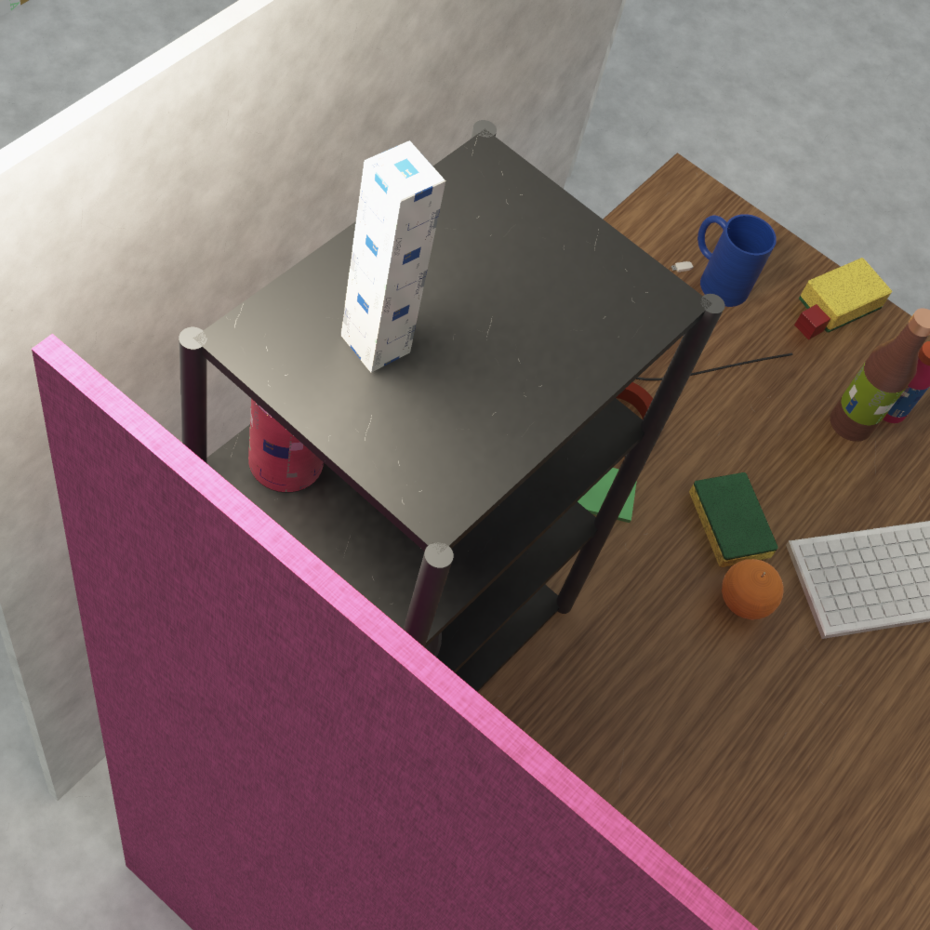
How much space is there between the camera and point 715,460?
1.804 m

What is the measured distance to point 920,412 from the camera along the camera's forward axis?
1.898m

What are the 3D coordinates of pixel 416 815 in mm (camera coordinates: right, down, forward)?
(-39, 283, 1127)

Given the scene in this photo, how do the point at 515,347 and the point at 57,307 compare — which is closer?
the point at 515,347

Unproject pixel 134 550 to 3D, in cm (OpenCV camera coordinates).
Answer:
(-27.8, 7.1, 117.4)

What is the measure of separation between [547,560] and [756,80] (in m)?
2.288

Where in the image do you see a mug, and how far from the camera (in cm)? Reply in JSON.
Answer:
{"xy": [736, 257], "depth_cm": 186.1}

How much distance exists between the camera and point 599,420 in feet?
4.338

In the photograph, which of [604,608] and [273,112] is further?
[604,608]

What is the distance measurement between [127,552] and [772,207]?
231.9 cm

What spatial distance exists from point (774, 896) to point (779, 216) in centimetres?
198.8

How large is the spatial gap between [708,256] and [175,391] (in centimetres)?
77.3

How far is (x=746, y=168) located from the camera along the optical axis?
3.235m

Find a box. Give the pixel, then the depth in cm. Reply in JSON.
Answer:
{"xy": [391, 254], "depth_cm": 95.6}

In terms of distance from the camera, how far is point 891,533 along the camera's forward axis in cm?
176.7

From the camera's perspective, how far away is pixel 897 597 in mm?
1719

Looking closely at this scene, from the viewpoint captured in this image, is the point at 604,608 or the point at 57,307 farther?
the point at 604,608

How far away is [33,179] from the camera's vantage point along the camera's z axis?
1170 mm

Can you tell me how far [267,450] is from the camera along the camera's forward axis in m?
1.174
